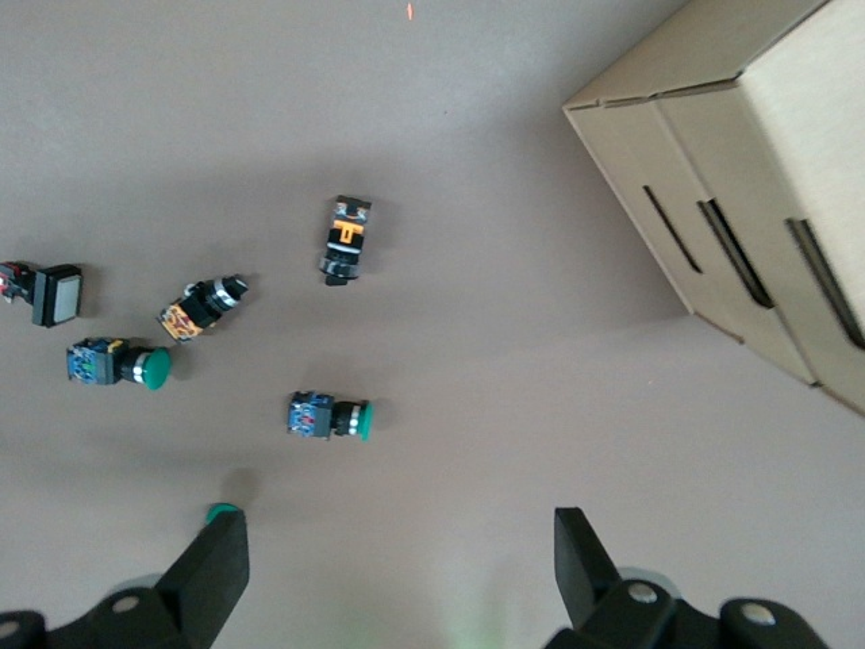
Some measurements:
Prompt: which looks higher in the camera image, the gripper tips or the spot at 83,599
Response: The gripper tips are higher in the camera image.

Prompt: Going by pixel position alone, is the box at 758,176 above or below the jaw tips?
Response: The box at 758,176 appears above the jaw tips in the photo.

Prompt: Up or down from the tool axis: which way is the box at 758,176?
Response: It's up in the gripper's frame.

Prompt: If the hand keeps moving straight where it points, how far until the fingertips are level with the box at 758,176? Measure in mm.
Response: Something like 95 mm.

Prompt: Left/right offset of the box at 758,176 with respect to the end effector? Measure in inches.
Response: For the box at 758,176: 6.5 in right.

